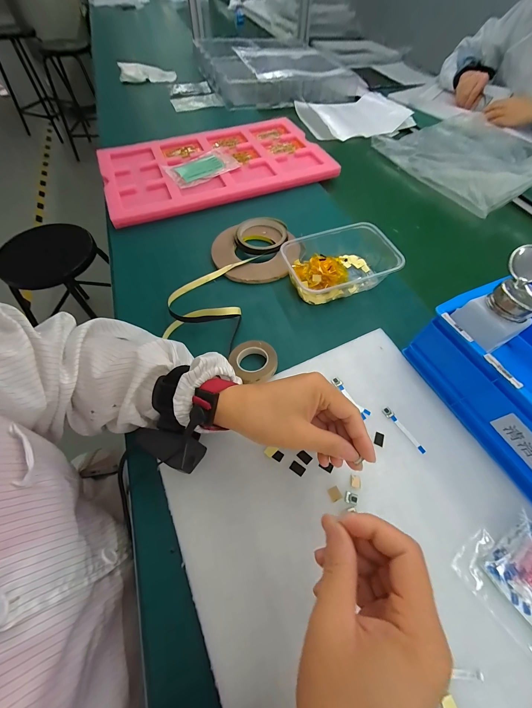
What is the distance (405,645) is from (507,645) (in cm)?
17.1

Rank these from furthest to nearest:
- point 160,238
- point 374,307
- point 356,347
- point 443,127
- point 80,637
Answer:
point 443,127, point 160,238, point 374,307, point 356,347, point 80,637

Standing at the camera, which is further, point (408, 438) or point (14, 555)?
point (408, 438)

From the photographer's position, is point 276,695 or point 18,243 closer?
point 276,695

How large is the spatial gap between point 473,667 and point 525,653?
44 mm

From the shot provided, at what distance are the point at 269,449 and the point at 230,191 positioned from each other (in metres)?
0.514

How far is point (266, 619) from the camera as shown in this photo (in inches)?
8.68

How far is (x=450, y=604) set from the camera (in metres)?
0.230

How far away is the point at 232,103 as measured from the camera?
33.32 inches

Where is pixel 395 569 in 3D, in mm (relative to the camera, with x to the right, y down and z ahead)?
(78, 130, 162)

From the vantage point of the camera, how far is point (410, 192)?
637 millimetres

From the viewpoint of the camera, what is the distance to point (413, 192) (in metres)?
0.637

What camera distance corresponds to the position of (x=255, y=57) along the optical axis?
95.0 centimetres

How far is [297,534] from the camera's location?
254 mm

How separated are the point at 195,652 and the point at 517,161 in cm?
93.8

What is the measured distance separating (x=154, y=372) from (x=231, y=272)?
0.238m

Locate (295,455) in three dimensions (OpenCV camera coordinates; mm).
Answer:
(33, 112, 295)

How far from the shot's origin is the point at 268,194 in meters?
0.575

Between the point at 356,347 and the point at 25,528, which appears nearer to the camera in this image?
the point at 25,528

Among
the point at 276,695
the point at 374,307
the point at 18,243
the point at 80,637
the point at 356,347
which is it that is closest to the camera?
the point at 276,695

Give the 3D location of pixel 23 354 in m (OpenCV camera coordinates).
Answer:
(-0.219, 0.001, 0.243)

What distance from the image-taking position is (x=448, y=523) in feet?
0.860

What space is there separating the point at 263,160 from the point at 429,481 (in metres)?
0.672
